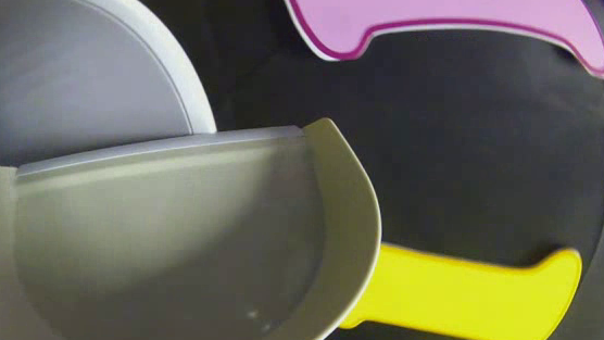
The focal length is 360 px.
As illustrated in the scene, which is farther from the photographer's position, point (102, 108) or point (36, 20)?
point (102, 108)

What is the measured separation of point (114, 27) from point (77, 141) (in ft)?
0.28

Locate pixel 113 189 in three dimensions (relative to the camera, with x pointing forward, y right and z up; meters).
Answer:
(0.154, -0.093, -0.009)

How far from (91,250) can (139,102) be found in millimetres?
104

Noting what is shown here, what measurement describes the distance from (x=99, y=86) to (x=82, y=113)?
0.02m

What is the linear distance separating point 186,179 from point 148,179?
0.064 feet

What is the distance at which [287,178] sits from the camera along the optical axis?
18.5 centimetres

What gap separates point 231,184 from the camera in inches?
6.87

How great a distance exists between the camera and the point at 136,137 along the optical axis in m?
0.19

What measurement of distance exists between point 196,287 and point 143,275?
26 mm

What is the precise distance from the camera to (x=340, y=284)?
0.471ft

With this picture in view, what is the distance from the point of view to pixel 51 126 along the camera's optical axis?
0.581 feet

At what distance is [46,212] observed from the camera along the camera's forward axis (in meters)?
0.14

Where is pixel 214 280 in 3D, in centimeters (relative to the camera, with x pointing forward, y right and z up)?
(14.8, -3.9, -5.8)

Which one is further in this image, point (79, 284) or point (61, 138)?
point (61, 138)

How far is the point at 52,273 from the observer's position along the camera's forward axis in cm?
12.5

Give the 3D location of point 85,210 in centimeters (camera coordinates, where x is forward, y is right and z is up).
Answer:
(14.5, -10.6, -2.0)

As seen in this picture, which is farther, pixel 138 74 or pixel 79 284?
pixel 138 74

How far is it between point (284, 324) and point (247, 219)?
2.36 inches

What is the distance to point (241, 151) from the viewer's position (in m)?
0.18

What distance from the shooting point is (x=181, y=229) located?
15.6 cm
